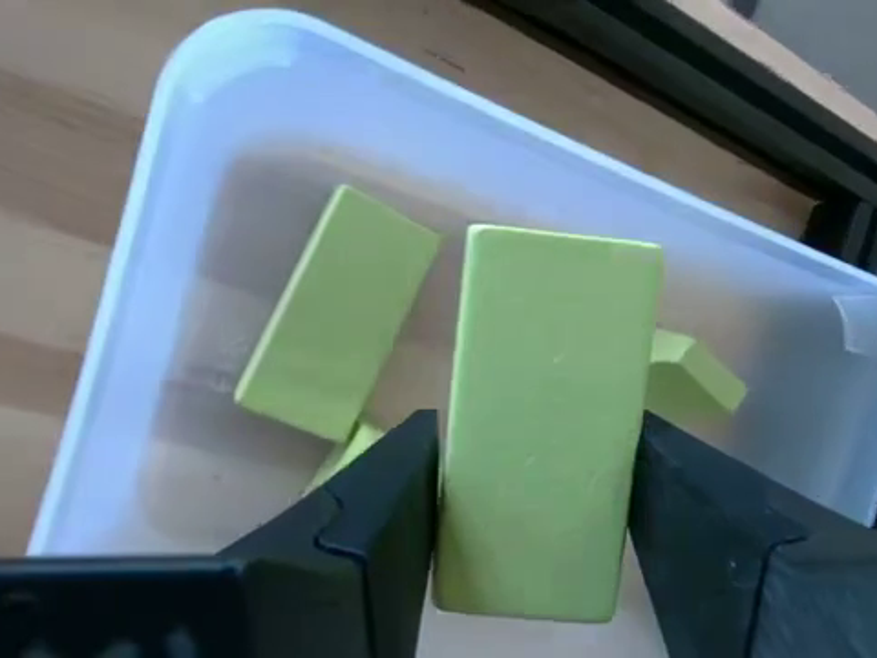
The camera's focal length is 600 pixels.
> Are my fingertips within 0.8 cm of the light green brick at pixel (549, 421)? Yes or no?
no
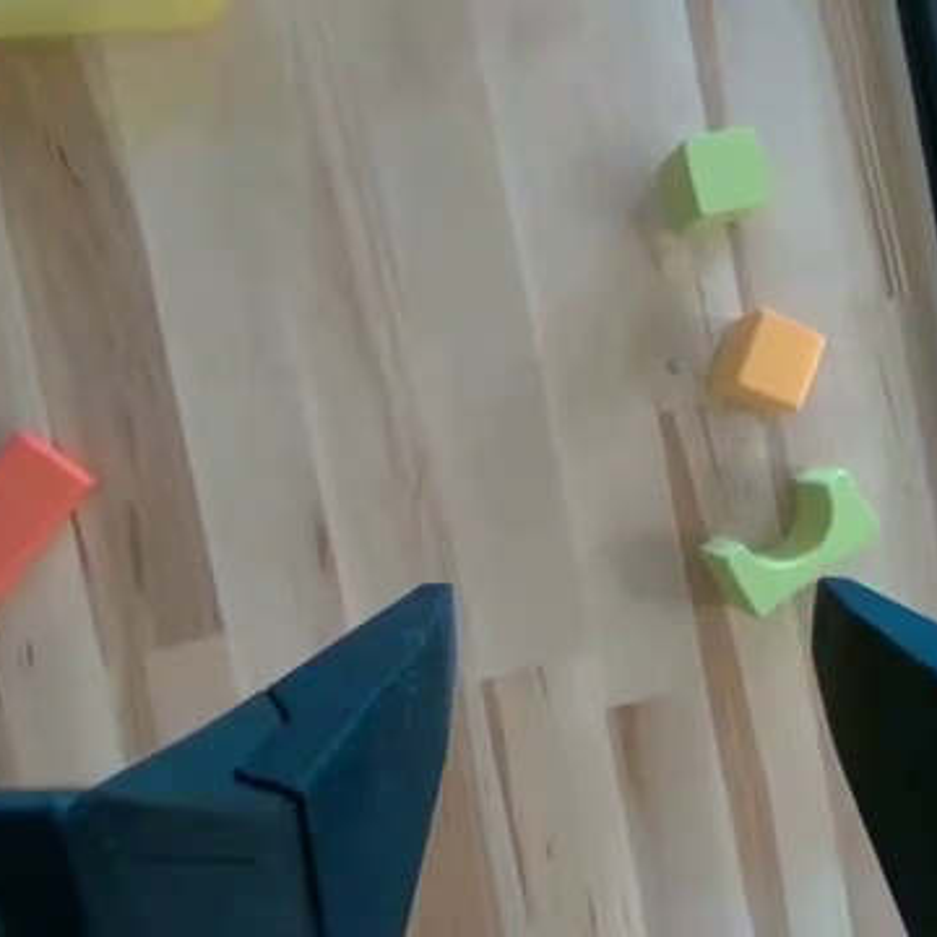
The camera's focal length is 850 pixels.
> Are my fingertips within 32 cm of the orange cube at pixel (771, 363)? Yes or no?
yes
